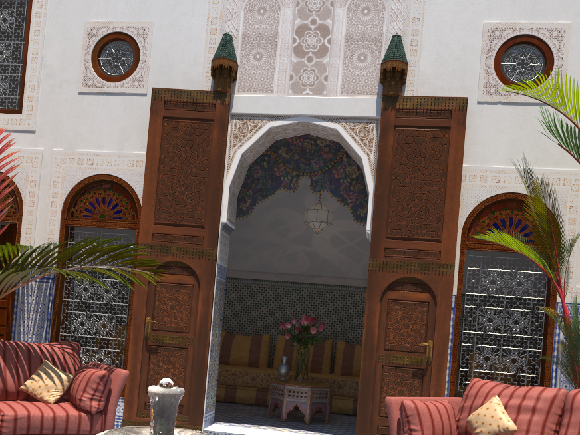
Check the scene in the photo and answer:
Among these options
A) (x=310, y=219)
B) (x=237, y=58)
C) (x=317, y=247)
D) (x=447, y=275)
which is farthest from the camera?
(x=317, y=247)

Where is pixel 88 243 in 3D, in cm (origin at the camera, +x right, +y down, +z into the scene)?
(-123, 16, 357)

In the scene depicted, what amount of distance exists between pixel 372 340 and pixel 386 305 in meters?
0.26

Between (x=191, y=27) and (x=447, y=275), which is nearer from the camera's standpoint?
(x=447, y=275)

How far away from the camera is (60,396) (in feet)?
10.5

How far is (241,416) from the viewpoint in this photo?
4833 millimetres

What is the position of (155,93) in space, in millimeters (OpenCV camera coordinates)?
(-974, -879, 4435)

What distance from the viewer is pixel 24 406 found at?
3.00 meters

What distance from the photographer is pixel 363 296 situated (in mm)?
6306

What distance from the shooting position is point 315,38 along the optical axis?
4.46 meters

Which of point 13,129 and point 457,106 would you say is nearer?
point 457,106

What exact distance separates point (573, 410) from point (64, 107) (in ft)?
13.3

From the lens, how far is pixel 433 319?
388cm

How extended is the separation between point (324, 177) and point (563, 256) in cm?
183

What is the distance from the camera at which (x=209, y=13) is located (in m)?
4.62

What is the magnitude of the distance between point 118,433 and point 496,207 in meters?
3.17

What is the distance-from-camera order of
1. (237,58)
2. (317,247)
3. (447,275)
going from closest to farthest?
(447,275), (237,58), (317,247)

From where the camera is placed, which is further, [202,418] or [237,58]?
[237,58]

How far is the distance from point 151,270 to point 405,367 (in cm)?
180

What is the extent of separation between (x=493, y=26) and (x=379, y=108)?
3.08 feet

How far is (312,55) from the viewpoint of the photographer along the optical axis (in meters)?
4.44

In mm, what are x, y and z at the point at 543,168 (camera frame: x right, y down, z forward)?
(1703, -319, 4047)

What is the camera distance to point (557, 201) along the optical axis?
3.98 metres
